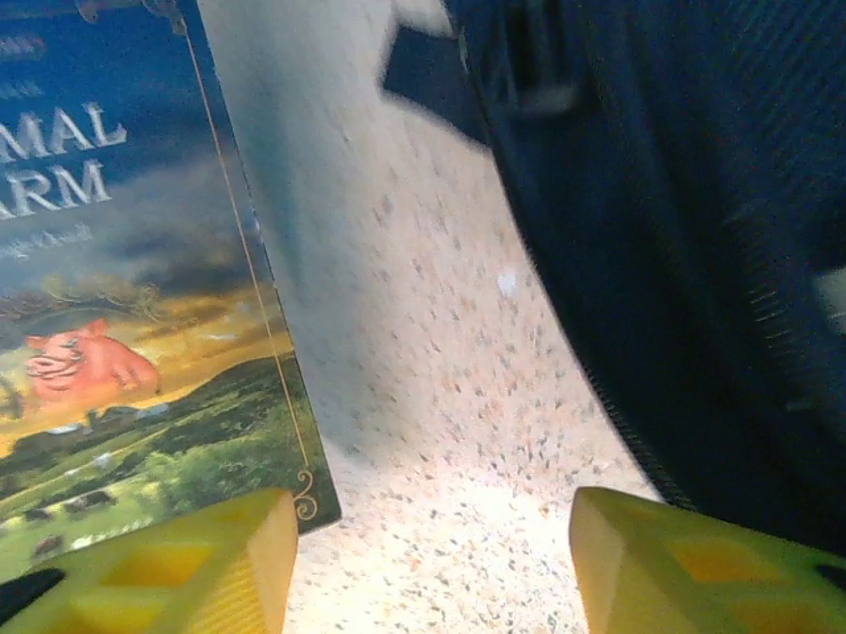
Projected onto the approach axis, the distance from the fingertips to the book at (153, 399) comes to 7 cm.
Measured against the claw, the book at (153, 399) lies left.
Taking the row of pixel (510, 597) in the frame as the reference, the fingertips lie above it.
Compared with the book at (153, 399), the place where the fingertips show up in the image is lower.
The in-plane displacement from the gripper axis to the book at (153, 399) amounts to 9 cm left and 3 cm down.
